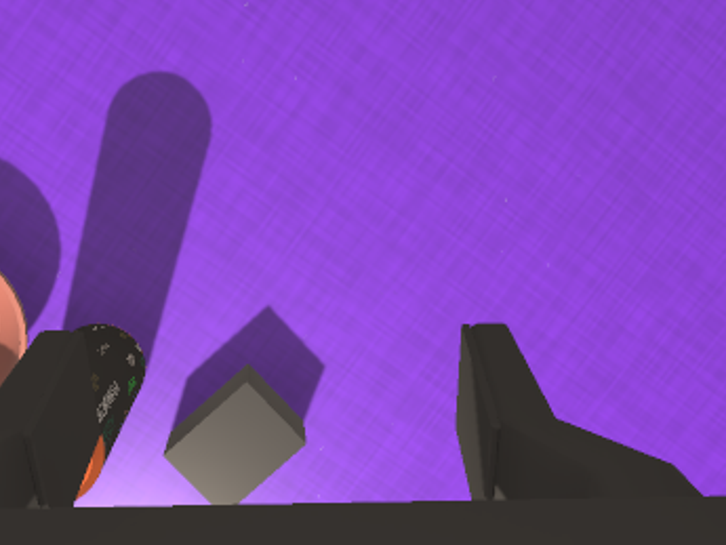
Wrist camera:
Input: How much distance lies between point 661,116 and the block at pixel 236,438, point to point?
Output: Looks like 12.3 in.
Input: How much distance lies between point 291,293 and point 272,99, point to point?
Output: Looks like 4.5 in.
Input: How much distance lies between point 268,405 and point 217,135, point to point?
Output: Looks like 6.1 in.
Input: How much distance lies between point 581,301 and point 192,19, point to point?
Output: Looks like 11.2 in.
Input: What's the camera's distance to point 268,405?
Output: I'd say 18.2 in.
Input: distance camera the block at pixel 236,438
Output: Roughly 18.2 in from the viewpoint.
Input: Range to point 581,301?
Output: Depth: 20.1 in.
